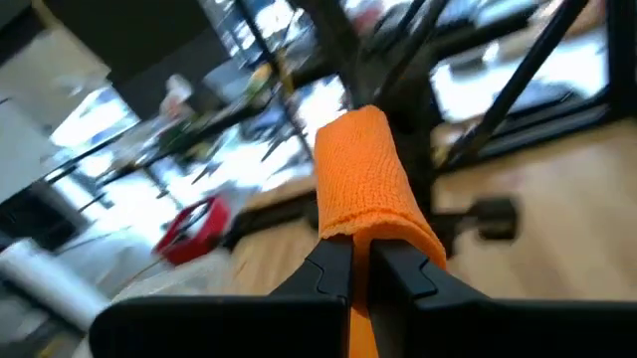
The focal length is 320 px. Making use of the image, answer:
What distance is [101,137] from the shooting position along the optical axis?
3.610m

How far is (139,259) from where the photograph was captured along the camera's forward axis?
2.948 meters

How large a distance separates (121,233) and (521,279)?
14.032 feet

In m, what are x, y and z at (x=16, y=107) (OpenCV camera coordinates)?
(-3.345, -0.816, 3.495)

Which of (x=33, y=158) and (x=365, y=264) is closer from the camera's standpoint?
(x=365, y=264)

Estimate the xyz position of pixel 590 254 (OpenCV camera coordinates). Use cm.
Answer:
(29.1, 7.8, 34.3)

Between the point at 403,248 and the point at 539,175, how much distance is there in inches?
18.85

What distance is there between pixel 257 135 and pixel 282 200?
97.11 inches

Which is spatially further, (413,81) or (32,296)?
(32,296)

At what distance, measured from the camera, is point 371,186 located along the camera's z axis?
115 mm

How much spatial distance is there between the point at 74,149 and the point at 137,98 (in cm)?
106.9

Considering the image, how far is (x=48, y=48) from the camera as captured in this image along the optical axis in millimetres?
3230

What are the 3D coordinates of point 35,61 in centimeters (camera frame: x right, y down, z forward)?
(-295.9, -125.4, 329.5)

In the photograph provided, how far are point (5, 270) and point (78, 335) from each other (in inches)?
14.55

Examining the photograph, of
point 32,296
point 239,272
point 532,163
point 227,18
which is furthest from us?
point 227,18

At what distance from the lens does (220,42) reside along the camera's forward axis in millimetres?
3096

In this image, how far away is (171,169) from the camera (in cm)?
353.8

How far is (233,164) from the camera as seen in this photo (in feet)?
11.463

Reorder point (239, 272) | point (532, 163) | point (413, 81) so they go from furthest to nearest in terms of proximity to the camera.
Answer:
point (239, 272) → point (532, 163) → point (413, 81)

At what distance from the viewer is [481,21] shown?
0.738 m

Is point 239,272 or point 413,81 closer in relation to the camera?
point 413,81

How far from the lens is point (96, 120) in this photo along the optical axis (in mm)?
3543

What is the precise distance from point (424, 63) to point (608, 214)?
0.297 meters
